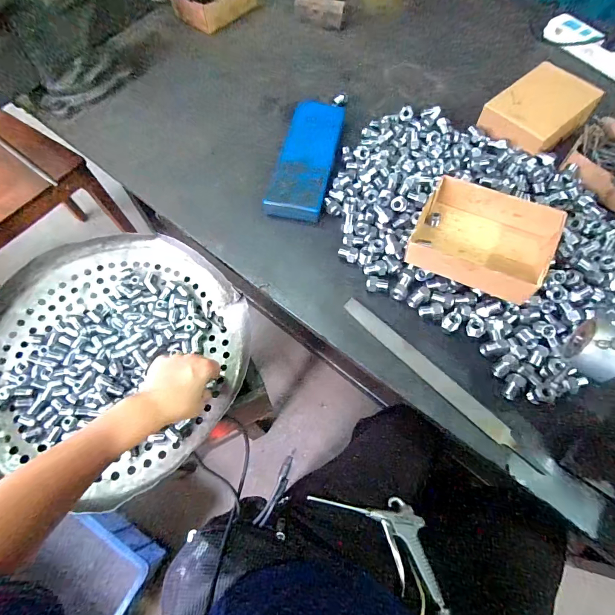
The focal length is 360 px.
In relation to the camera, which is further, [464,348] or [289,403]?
[289,403]

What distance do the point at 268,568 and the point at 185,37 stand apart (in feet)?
3.251

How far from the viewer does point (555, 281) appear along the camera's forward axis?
1.537 ft

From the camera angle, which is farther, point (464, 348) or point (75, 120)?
point (75, 120)

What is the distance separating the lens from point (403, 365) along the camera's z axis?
473 mm

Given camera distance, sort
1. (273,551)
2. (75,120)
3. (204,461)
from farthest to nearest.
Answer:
(204,461) > (75,120) > (273,551)

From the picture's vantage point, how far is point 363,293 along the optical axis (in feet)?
1.631

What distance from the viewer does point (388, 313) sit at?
1.613 ft

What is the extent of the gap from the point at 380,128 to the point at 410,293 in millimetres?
324

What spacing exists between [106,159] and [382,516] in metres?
0.775

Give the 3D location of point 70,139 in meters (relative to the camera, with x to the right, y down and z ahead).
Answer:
(-0.481, -0.341, 0.724)

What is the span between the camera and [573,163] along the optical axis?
559mm

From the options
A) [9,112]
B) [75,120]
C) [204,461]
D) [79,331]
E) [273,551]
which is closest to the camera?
[273,551]

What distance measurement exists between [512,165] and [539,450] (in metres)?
0.422

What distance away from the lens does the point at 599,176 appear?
55.3 centimetres

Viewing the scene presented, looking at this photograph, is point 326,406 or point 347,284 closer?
point 347,284

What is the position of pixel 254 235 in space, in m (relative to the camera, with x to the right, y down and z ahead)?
(-0.084, -0.114, 0.568)

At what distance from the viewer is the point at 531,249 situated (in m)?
0.457

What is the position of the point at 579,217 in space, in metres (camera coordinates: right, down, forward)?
(0.396, -0.131, 0.519)

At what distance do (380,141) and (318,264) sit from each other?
0.264 meters

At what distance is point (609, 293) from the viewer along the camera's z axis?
48.4 centimetres

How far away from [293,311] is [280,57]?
0.601m

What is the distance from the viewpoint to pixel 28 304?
1.769 feet
